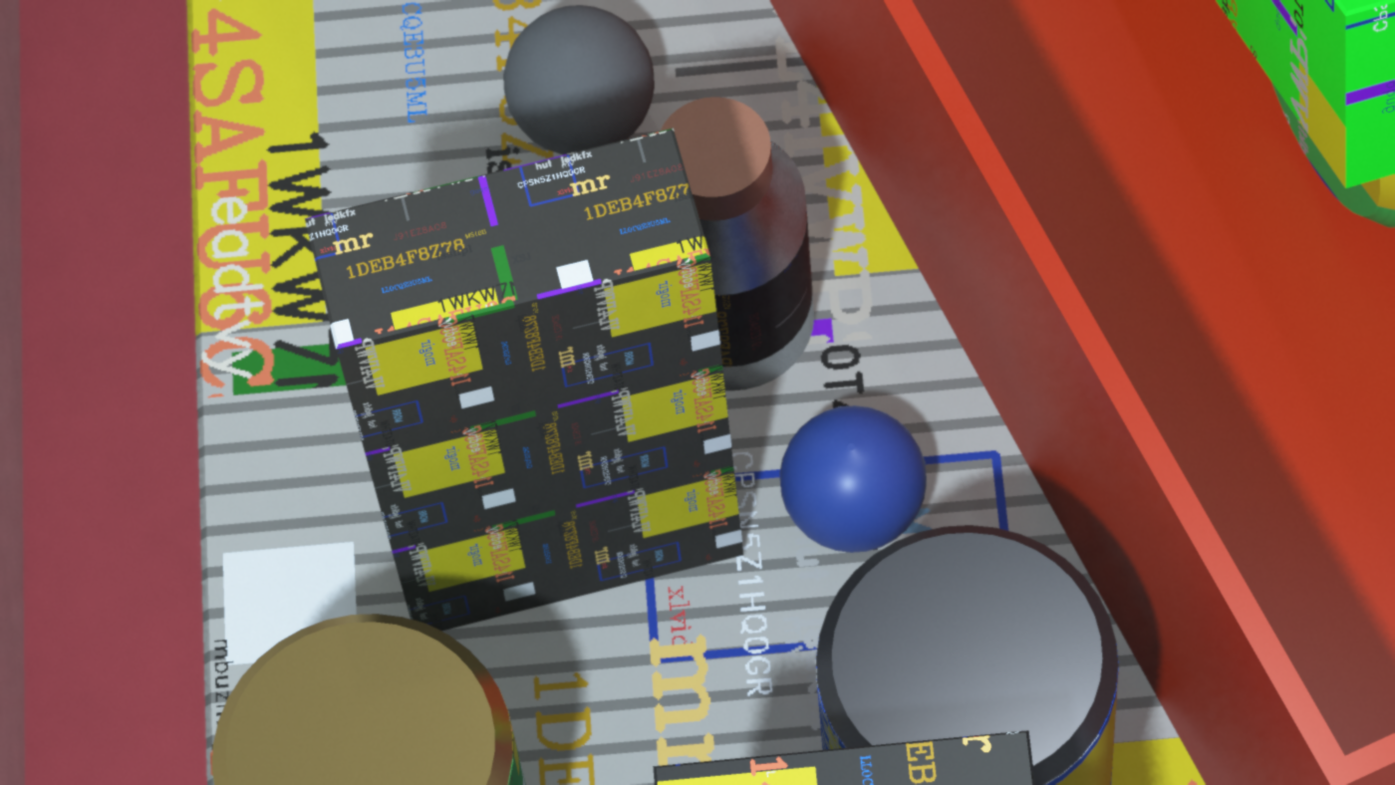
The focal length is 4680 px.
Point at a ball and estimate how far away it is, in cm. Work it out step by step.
Location: (853, 478)
Opposite edges: (780, 485), (925, 472)
Size in the image = sqrt((925 - 780)^2 + (485 - 472)^2) = 146 px
Actual size: about 3.9 cm
Depth = focal length * actual size / size in the image = 4680 * 3.9 / 146 = 125.0 cm
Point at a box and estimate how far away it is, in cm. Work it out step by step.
Location: (536, 379)
Opposite edges: (357, 428), (718, 339)
Size in the image = sqrt((718 - 357)^2 + (428 - 339)^2) = 372 px
Actual size: about 9.2 cm
Depth = focal length * actual size / size in the image = 4680 * 9.2 / 372 = 115.7 cm
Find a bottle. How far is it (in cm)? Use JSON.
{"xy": [749, 237], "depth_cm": 123.6}
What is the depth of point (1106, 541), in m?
1.233
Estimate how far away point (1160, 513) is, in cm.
116.1
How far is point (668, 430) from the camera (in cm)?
120.0
